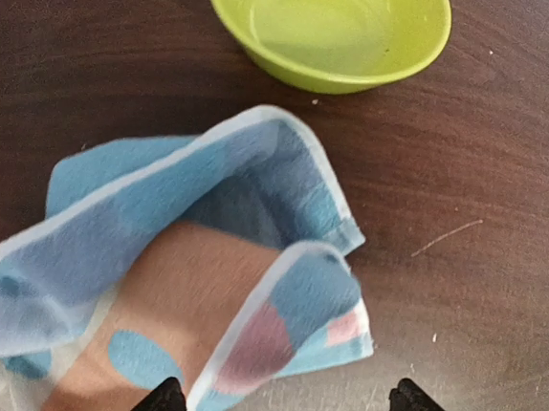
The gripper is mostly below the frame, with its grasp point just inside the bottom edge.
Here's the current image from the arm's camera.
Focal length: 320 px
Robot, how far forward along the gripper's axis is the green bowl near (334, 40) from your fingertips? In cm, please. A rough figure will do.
12 cm
